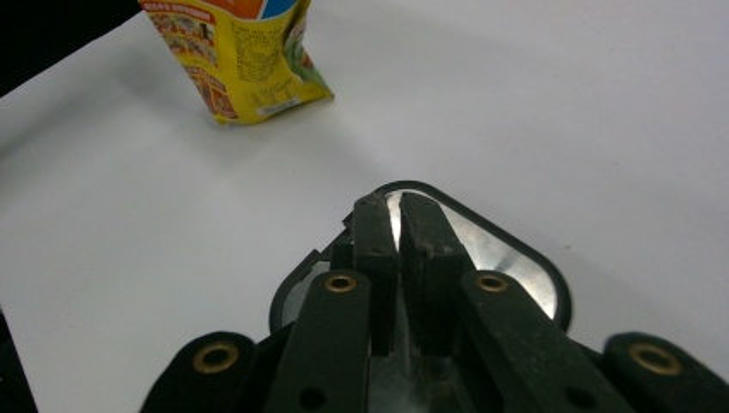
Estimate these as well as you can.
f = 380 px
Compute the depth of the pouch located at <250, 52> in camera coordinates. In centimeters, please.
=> 22.3 cm.
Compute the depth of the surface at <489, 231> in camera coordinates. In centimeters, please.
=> 20.8 cm.
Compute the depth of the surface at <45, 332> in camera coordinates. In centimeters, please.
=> 23.9 cm.
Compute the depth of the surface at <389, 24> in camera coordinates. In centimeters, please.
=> 33.3 cm.
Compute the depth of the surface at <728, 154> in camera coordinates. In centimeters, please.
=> 20.2 cm.
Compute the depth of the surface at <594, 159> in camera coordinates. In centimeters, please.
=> 21.8 cm.
